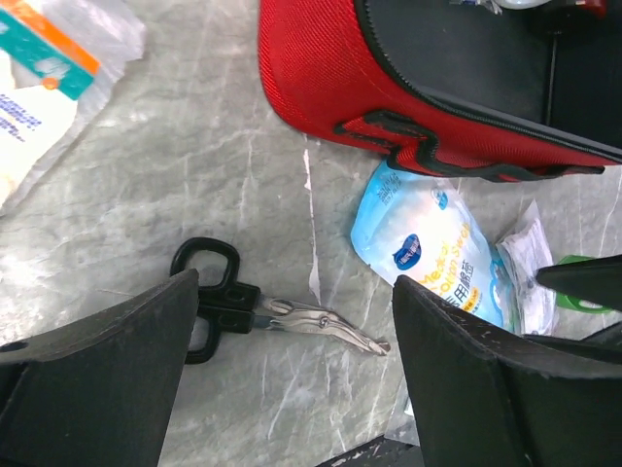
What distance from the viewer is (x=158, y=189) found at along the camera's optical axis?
0.585ft

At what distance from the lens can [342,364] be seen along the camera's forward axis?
0.771 feet

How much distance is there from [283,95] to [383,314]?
14.8 cm

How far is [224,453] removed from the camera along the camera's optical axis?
0.20 meters

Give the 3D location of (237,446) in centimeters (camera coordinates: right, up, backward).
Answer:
(-3.9, -11.4, -20.6)

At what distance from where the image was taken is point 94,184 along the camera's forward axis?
0.17 m

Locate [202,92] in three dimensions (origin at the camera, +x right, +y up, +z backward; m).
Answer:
(-0.052, 0.070, -0.185)

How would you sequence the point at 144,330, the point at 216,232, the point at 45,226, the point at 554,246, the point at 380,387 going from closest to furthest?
1. the point at 144,330
2. the point at 45,226
3. the point at 216,232
4. the point at 380,387
5. the point at 554,246

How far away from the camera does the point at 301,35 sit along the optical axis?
15.6 cm

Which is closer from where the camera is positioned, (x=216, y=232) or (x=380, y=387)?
(x=216, y=232)

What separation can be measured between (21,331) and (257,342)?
0.347ft

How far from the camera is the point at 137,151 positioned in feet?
0.57

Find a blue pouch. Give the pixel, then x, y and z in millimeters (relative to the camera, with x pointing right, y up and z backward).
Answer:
(428, 248), at (75, -8, -240)

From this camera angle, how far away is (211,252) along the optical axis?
19.2cm

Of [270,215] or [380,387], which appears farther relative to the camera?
[380,387]

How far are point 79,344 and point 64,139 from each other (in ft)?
0.37

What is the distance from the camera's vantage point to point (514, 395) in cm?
6.1

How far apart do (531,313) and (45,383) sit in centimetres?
32.3
